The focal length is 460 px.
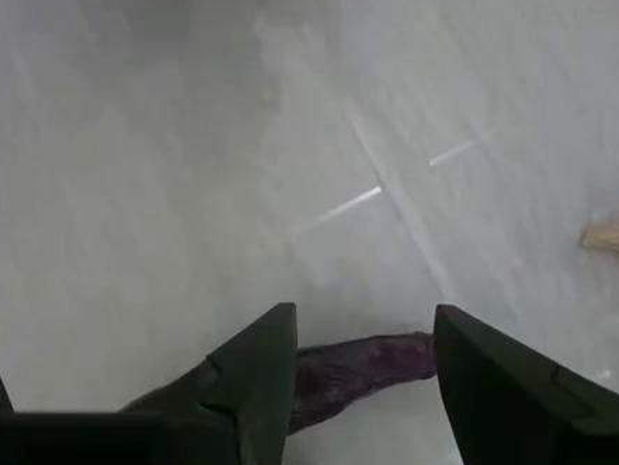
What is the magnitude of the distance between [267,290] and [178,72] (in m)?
0.12

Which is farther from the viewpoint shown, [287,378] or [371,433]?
[371,433]

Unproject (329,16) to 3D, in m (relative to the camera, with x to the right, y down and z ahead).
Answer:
(0.011, -0.117, 0.247)

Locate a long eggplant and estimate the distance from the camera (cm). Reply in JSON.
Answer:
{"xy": [360, 377], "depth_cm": 19.0}

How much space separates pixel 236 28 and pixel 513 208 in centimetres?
17.4

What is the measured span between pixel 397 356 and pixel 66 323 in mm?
158

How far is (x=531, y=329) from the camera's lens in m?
0.22

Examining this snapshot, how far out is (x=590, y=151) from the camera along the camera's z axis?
234 mm

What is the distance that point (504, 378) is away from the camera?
0.07 metres

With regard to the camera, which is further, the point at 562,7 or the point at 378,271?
the point at 562,7

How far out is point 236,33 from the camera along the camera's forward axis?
246 millimetres

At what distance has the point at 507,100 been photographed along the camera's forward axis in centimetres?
23.9

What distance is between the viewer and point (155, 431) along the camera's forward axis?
0.04 meters

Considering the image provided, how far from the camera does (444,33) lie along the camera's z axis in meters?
0.24

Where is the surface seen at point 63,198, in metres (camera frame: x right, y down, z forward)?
(-0.123, -0.017, 0.231)

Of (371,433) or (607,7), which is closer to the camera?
(371,433)

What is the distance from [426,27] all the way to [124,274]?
0.20 meters

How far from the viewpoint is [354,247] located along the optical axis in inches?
8.92
